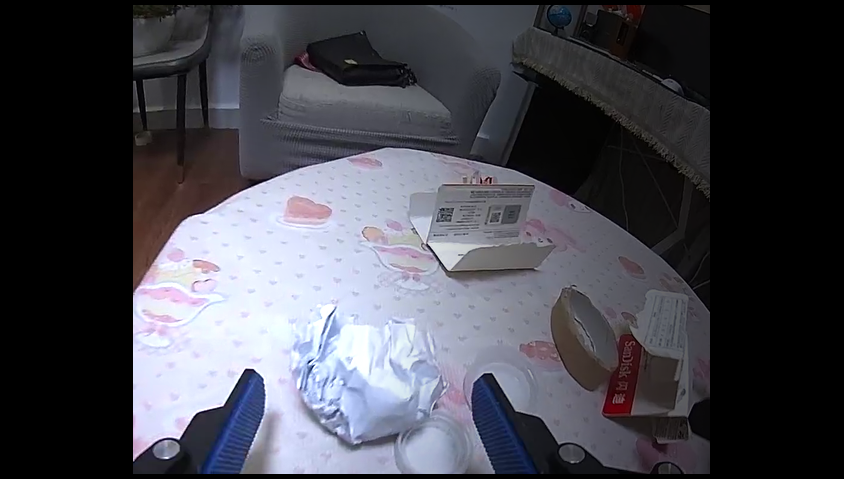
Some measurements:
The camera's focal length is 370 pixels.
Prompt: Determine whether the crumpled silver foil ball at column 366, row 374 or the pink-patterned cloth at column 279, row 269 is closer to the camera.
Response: crumpled silver foil ball

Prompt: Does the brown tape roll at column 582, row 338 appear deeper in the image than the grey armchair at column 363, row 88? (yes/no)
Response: No.

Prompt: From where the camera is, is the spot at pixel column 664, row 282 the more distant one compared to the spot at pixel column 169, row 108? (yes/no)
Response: No.

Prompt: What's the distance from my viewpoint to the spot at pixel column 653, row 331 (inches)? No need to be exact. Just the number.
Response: 7

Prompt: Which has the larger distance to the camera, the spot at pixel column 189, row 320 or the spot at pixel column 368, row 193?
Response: spot at pixel column 368, row 193

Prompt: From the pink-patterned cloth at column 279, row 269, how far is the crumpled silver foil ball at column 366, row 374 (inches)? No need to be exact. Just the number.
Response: 4

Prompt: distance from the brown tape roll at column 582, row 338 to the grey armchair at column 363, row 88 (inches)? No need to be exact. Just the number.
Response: 40

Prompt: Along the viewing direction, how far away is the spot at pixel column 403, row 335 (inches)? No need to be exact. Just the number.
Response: 5

